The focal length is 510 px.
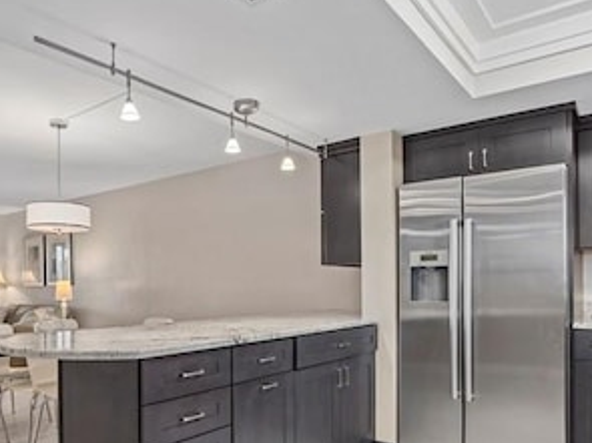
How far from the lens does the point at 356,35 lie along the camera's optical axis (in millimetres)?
2356

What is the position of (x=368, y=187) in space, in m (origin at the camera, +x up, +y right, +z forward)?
(0.21, 0.49, 3.70)

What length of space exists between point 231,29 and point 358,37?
0.55 m

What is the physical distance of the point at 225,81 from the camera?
2.83 metres

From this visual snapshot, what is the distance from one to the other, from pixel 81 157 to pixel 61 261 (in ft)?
9.83

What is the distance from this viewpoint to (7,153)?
4761mm

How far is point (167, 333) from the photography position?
7.88 feet

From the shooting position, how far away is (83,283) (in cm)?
678

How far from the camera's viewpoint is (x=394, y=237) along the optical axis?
140 inches

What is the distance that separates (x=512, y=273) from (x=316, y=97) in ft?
5.10

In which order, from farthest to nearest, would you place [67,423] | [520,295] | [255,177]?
[255,177] → [520,295] → [67,423]

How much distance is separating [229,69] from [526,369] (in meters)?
2.39

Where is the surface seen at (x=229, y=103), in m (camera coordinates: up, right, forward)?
(0.68, -0.41, 3.16)

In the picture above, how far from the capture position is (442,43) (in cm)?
256

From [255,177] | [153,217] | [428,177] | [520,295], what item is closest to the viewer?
[520,295]

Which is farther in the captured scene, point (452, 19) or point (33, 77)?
point (33, 77)

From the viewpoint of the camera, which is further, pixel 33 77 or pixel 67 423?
pixel 33 77

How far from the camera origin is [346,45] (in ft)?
8.01

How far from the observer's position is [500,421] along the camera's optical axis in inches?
119

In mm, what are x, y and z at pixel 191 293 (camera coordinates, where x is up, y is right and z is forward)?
(-813, -1156, 5384)

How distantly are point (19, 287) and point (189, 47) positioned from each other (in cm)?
730

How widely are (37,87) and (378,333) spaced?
278 cm

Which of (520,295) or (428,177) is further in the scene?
(428,177)
